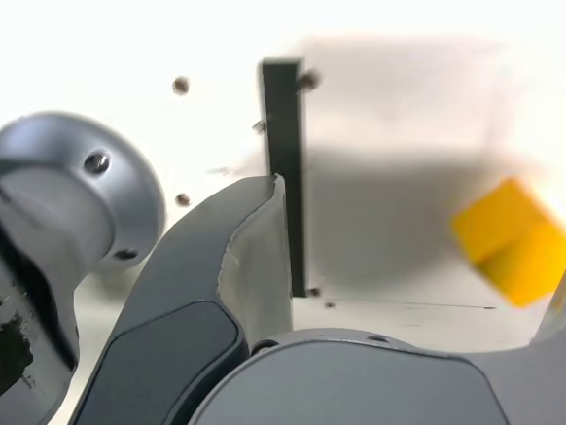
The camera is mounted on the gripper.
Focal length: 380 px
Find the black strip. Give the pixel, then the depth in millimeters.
[284, 146], 200mm
